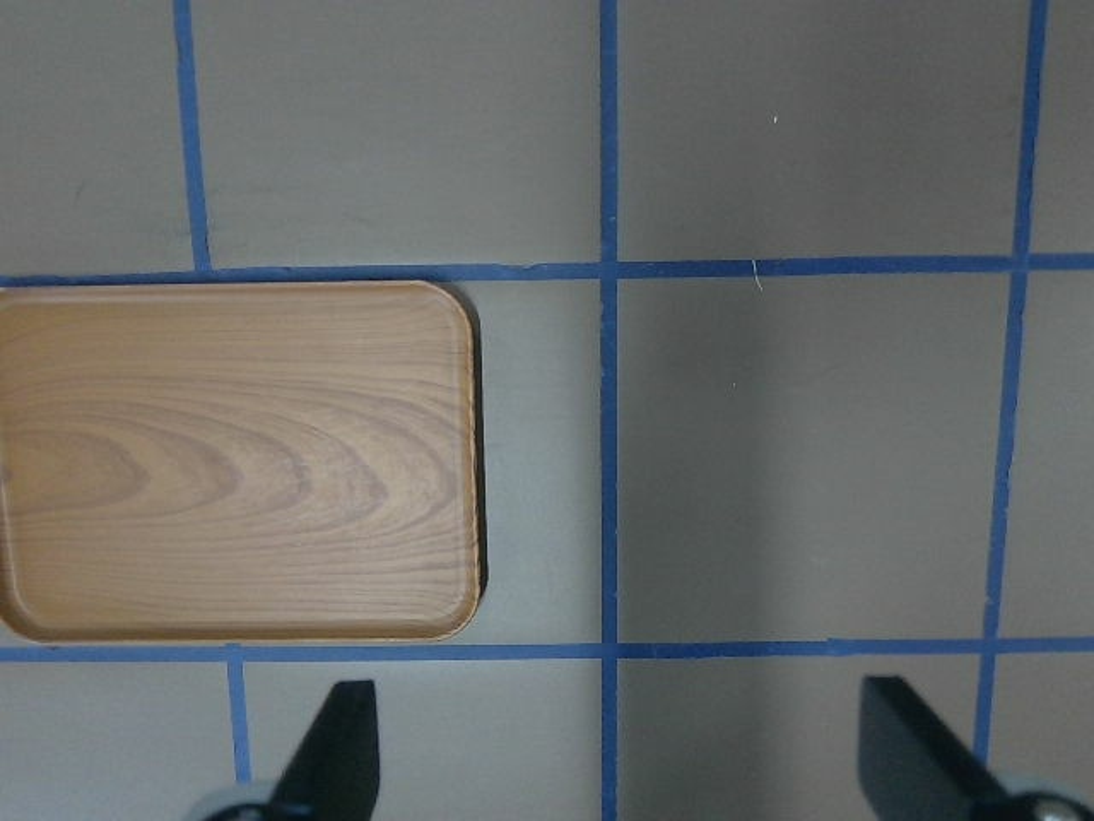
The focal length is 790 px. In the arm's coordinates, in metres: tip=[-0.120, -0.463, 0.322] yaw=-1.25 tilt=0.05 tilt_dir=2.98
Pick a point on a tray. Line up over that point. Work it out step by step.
Tray: pixel (236, 460)
Going straight down, the gripper lands at: (583, 428)
Gap right in the picture ≈ -0.215 m
Gap up in the picture ≈ -0.019 m
Picture right, in the arm's axes = (cos(yaw), sin(yaw)) = (cos(-1.25), sin(-1.25)) = (0.315, -0.949)
Picture up, in the arm's axes = (-sin(yaw), cos(yaw)) = (0.949, 0.315)
Move = gap right · picture right + gap up · picture up = -0.215 · (0.315, -0.949) + (-0.019) · (0.949, 0.315) = (-0.086, 0.198) m
Goal = tip + move = (-0.120, -0.463) + (-0.086, 0.198) = (-0.206, -0.265) m
Length of the move = √((-0.086)² + 0.198²) = 0.216 m
Lined up before the move (within 0.02 m)? 0.216 ≥ 0.02, so no
